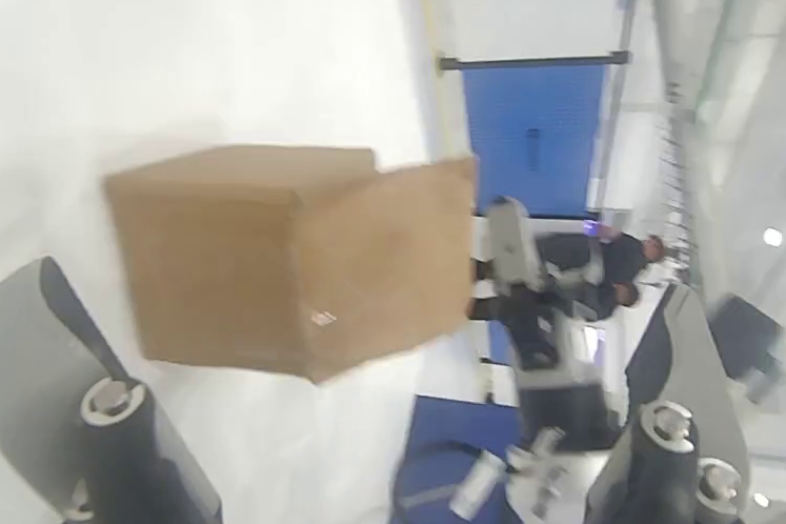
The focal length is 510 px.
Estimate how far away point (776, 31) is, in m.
4.598
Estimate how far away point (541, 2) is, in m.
2.939
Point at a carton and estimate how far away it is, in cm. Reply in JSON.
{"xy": [283, 263], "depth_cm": 16.7}
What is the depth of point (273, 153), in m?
0.225
